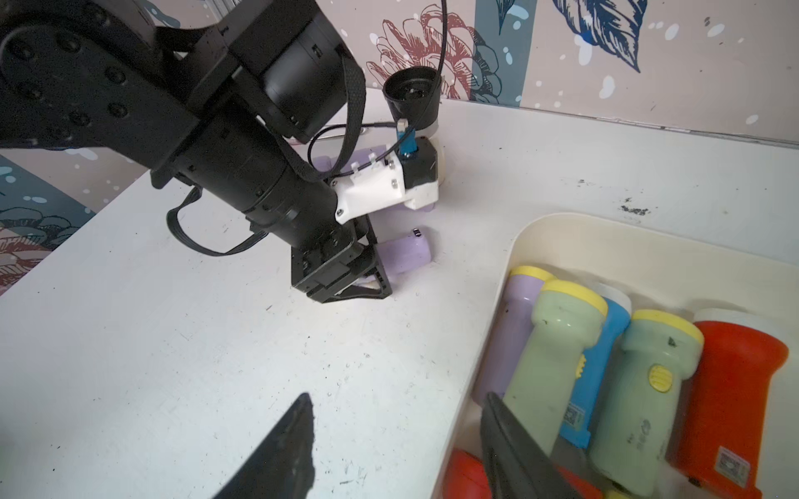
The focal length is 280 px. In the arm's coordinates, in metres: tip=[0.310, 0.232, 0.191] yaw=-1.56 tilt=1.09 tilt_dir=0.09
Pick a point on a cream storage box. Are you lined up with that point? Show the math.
Cream storage box: pixel (562, 232)
Where the gripper would land if lowered vertically: (431, 439)
Offset right in the image ≈ 0.131 m
Offset up in the image ≈ 0.144 m
Image right, in the arm's axes = (cos(yaw), sin(yaw)) = (cos(-1.56), sin(-1.56)) = (0.011, -1.000)
Image up, in the arm's axes = (-sin(yaw), cos(yaw)) = (1.000, 0.011)
Move = offset right · image right + offset up · image up = 0.131 · (0.011, -1.000) + 0.144 · (1.000, 0.011) = (0.145, -0.129) m
Goal = tip + move = (0.310, 0.232) + (0.145, -0.129) = (0.455, 0.103) m
Length of the move = √(0.145² + (-0.129)²) = 0.194 m
Lined up (within 0.02 m)? 0.194 ≥ 0.02, so no
